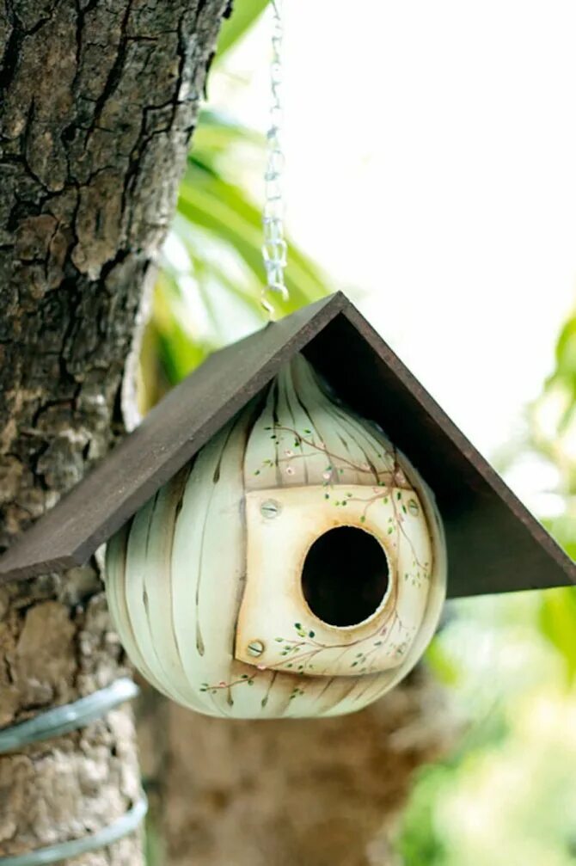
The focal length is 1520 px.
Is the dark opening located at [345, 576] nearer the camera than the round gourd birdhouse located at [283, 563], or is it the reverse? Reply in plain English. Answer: Comparing the dark opening located at [345, 576] and the round gourd birdhouse located at [283, 563], the smaller distance from the camera belongs to the round gourd birdhouse.
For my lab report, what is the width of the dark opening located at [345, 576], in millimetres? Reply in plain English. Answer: A gripper closing on the dark opening located at [345, 576] needs an opening of about 37 mm.
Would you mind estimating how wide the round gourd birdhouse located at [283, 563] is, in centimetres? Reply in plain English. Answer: The round gourd birdhouse located at [283, 563] is approximately 13.0 cm in width.
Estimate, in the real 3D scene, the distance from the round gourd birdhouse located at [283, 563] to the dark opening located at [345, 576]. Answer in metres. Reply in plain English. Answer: Measured in 3D, the distance from the round gourd birdhouse located at [283, 563] to the dark opening located at [345, 576] is 0.094 m.
